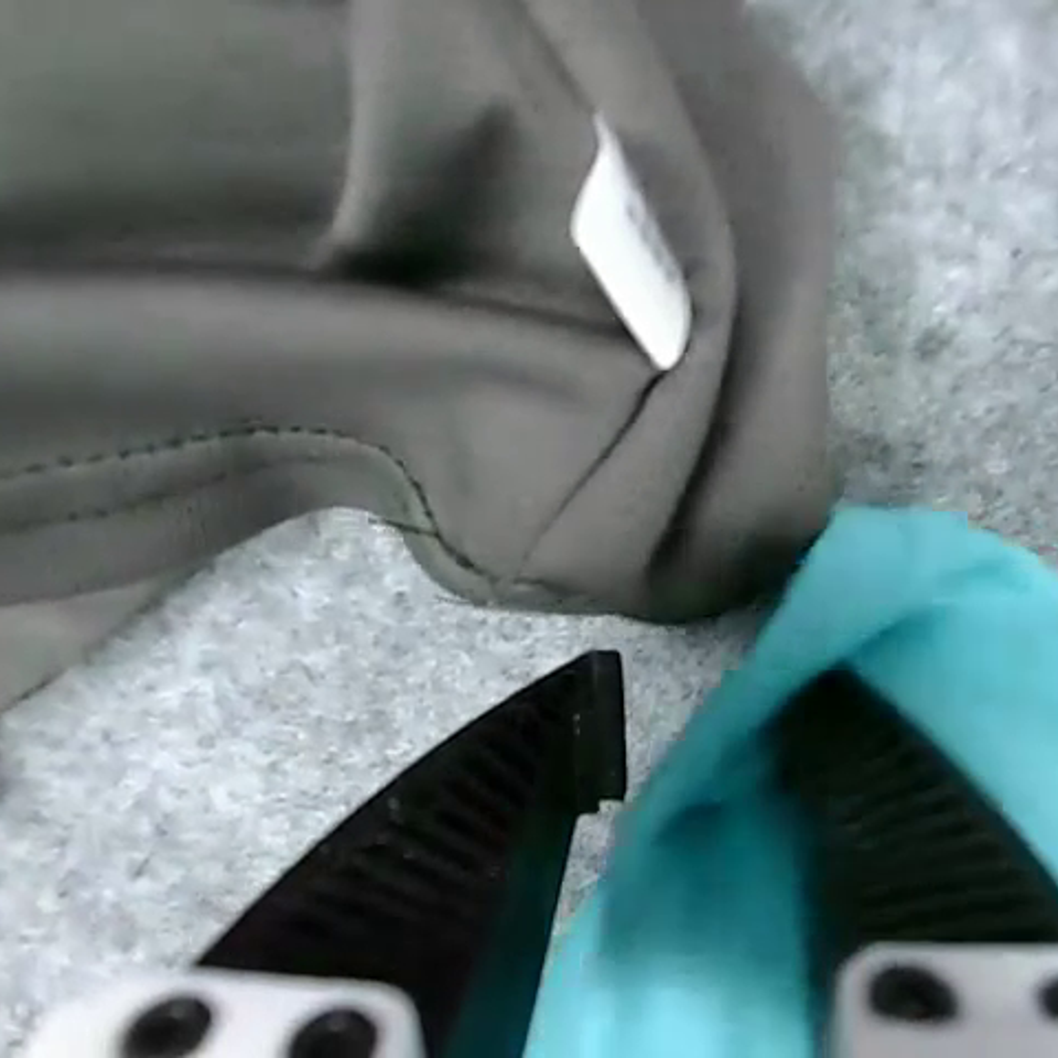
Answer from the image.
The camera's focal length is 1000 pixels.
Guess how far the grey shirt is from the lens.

0.082 m

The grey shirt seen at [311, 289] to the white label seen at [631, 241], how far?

0.027 m

